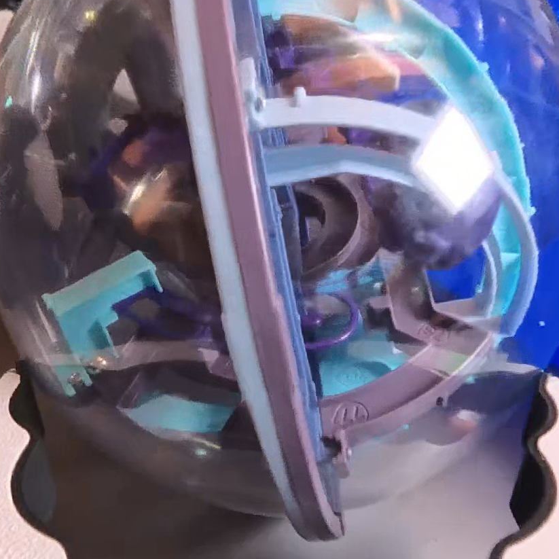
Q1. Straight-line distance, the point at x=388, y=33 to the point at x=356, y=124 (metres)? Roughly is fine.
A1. 0.02 m

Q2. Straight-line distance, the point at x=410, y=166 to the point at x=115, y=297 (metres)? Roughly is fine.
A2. 0.06 m

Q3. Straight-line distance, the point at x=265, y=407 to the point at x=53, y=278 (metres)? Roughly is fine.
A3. 0.05 m

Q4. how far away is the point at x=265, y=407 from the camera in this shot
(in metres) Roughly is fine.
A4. 0.08 m

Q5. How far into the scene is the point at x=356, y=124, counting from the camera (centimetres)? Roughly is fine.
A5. 9 cm

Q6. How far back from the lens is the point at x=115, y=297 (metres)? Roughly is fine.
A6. 0.10 m

